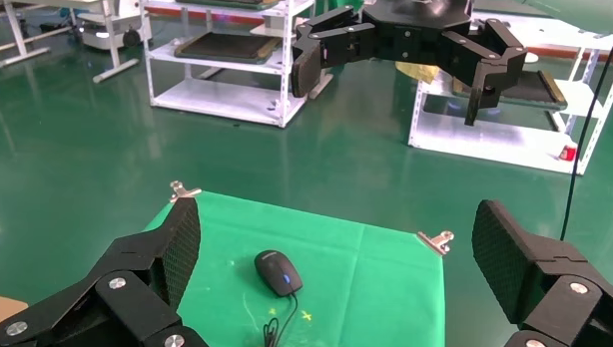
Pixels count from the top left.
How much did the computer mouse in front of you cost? Can't tell from the photo
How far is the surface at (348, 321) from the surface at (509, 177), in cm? Straight line: 217.3 centimeters.
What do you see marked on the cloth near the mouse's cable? Small yellow marks
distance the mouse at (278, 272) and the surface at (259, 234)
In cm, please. They're about 15.3 centimeters apart.
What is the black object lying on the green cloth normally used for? Moving a computer's pointer
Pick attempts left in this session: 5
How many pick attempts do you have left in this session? 5 pick attempts
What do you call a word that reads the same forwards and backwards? A palindrome
